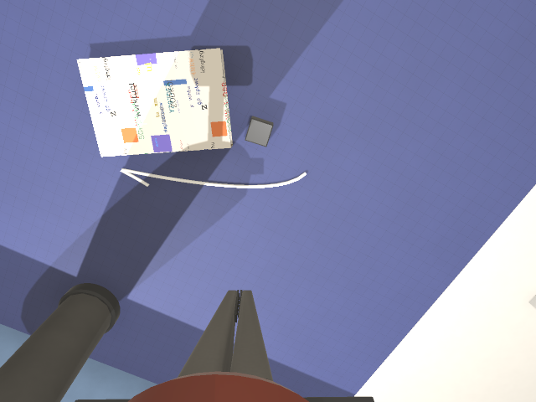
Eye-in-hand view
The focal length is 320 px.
- Vertically, in the gripper's view, how far is the book from the jaws' center line? Tell me briefly.
- Target offset 0.050 m up.
- Does the extended centerline of the gripper come within 0.034 m of the spot at (311, 166)? Write 1 for yes and 0 for no.
- 0
- how far is the cube away from the gripper tips
Tell me briefly.
- Approximately 0.280 m.
- Gripper pointing at the spot at (304, 208) with under 0.05 m of offset from its axis? Write 1 for yes and 0 for no.
- 0
- What lateral offset do the fingertips have to make up to be aligned with the book? Tell me briefly.
- 0.121 m to the left.
- Do I correct left or right to get aligned with the spot at (404, 185)? Tell me briefly.
- Right, judging by the image.
